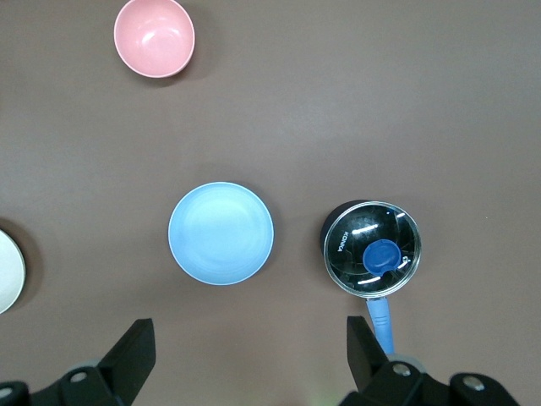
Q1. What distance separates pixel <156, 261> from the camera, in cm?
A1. It's roughly 65.5 centimeters from the lens.

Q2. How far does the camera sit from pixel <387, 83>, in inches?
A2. I'd say 24.3 inches.

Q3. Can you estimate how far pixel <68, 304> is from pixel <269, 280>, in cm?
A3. It's about 41.2 centimeters.

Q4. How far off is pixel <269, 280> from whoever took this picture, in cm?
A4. Depth: 66.2 centimeters.

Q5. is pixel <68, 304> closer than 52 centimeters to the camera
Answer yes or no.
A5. no

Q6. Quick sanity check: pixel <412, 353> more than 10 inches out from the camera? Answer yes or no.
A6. yes

